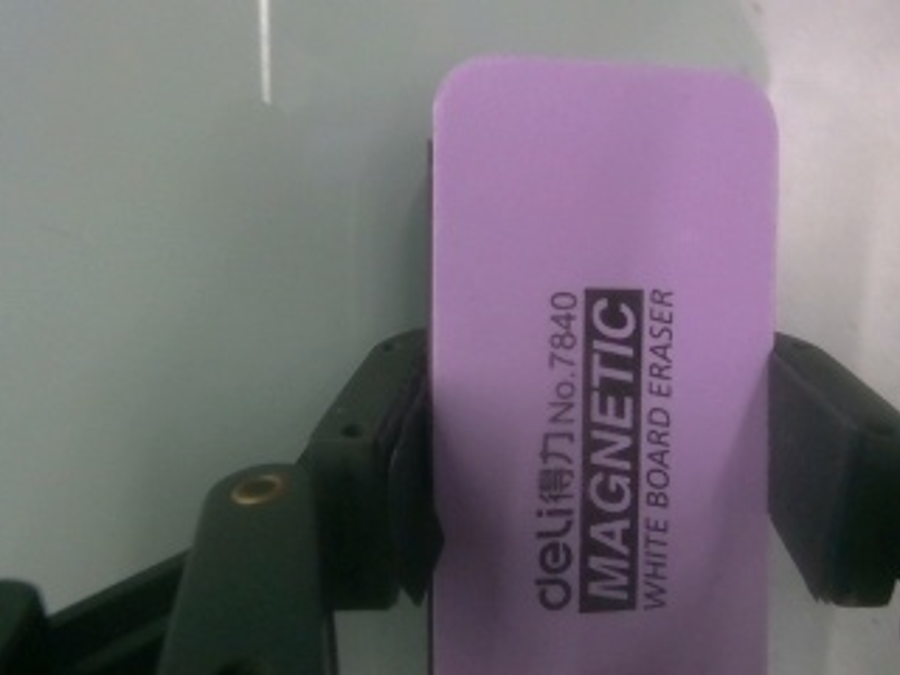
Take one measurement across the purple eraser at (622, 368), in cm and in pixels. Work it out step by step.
Actual span ≈ 4.3 cm
Edge pixels: (431, 366), (762, 370)
Span in the image = √((762 - 431)² + (370 - 366)²) = 331 px
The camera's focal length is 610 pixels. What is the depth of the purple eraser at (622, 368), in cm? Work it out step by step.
Distance = focal length · actual span / span in the image = 610 · 4.3 / 331 = 7.9 cm
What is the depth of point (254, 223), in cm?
15.1
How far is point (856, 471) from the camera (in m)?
0.065
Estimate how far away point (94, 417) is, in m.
0.139
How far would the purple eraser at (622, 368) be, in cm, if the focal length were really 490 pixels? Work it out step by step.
Distance = focal length · actual span / span in the image = 490 · 4.3 / 331 = 6.4 cm
